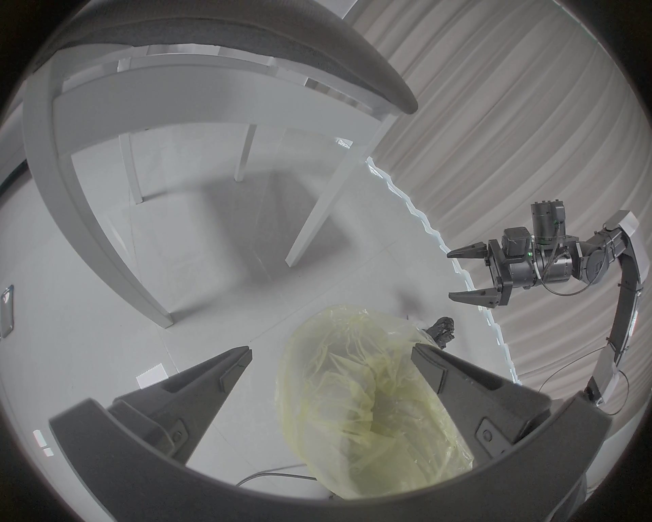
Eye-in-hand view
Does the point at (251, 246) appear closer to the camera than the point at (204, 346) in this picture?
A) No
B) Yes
A)
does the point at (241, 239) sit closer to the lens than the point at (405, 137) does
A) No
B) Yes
B)
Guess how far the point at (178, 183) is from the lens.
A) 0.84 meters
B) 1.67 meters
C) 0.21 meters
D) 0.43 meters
D)
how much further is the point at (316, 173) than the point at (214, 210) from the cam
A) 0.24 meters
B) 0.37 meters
B)
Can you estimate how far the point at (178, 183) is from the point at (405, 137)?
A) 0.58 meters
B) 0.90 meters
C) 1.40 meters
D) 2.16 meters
C)
